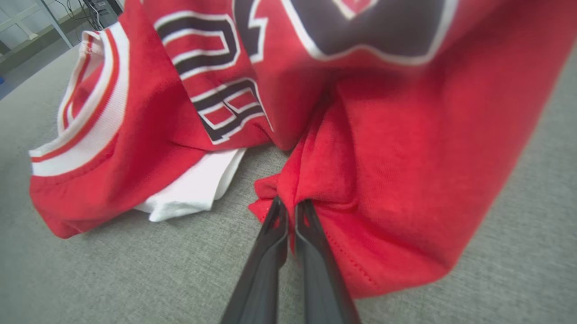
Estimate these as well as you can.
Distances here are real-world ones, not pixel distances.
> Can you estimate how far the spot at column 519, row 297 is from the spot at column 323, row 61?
About 111 mm.
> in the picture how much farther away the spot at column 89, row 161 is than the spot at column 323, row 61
About 48 mm.
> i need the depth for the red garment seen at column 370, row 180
About 80 mm.
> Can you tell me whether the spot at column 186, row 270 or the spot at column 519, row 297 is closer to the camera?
The spot at column 519, row 297.
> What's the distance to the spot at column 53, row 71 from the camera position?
About 322 mm.
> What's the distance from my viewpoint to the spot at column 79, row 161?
About 115 mm.
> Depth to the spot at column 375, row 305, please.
About 88 mm.
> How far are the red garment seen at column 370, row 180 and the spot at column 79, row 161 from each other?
About 144 mm.
